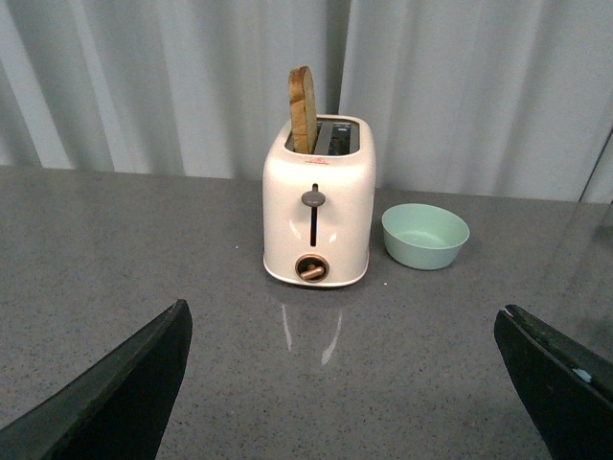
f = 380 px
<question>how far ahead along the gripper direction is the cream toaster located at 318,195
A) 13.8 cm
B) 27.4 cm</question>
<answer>B)</answer>
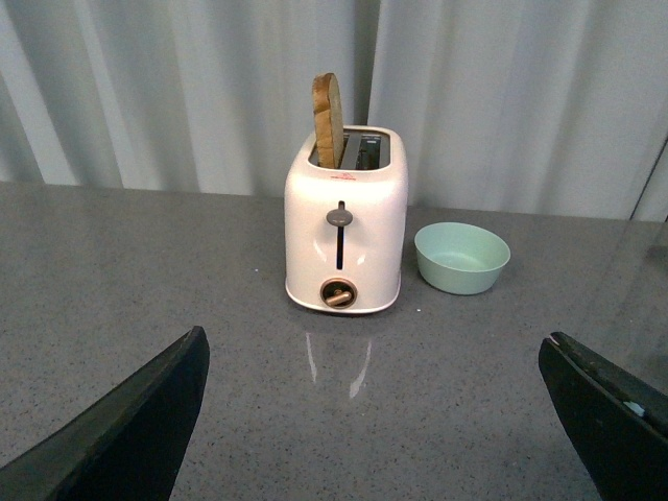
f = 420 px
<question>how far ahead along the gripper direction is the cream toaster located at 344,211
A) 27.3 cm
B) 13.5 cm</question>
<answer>A)</answer>
